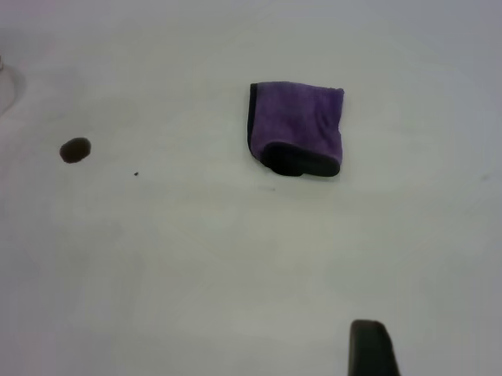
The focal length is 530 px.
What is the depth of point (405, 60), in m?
0.65
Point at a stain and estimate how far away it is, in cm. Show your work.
Position in the image: (74, 151)
Endpoints: (61, 157), (89, 143)
Span in the image = sqrt((89 - 61)^2 + (157 - 143)^2) = 31 px
Real span ≈ 3.5 cm
Depth = focal length * real span / span in the image = 530 * 3.5 / 31 = 59.8 cm
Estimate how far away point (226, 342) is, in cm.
47.7
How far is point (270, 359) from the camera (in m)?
0.47
